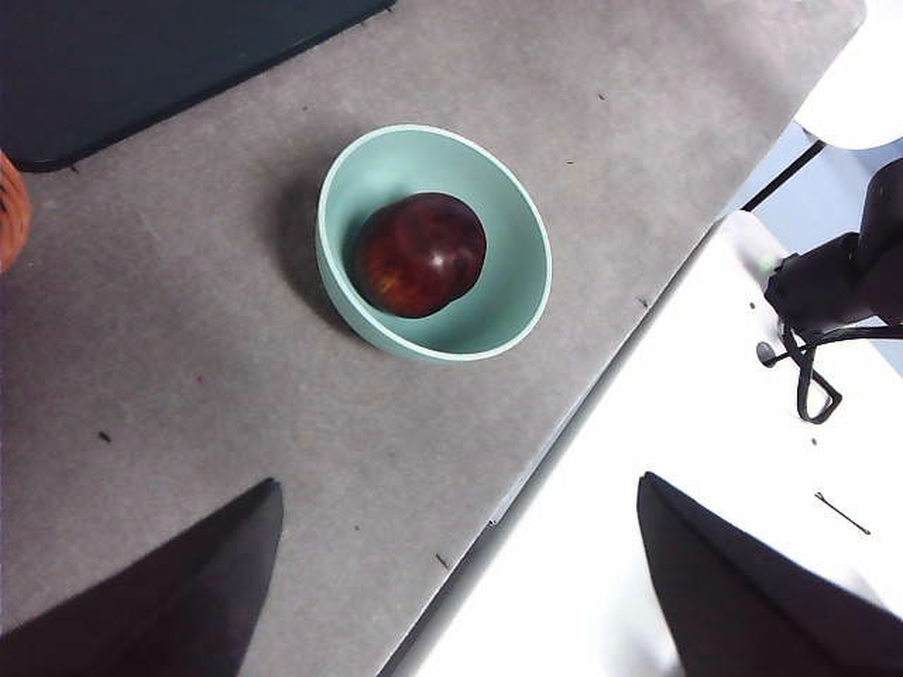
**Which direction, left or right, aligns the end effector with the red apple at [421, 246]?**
Left!

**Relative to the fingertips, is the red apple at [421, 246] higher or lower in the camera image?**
Higher.

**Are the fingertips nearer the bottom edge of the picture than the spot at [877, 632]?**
No.

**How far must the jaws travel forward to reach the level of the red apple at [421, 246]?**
About 0.182m.

